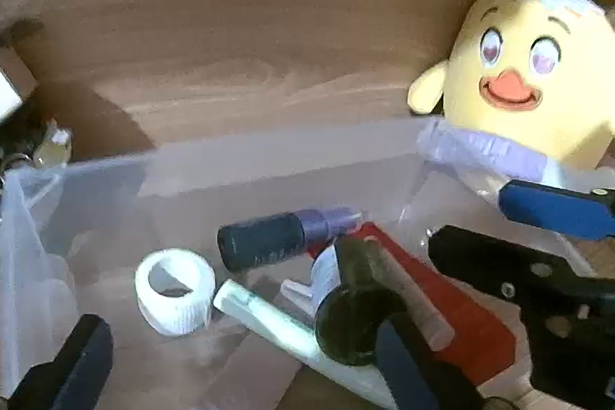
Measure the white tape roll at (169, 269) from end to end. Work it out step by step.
Actual size ≈ 4.4 cm
Edges: (175, 249), (175, 335)
Apparent size = 335 - 249 = 86 px
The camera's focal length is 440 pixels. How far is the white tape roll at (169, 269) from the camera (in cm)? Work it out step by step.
Depth = focal length · actual size / apparent size = 440 · 4.4 / 86 = 22.5 cm
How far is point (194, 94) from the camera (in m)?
0.304
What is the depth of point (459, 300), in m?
0.215
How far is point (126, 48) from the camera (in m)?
0.266
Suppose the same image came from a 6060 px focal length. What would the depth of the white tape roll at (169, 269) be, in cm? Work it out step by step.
Depth = focal length · actual size / apparent size = 6060 · 4.4 / 86 = 310.0 cm
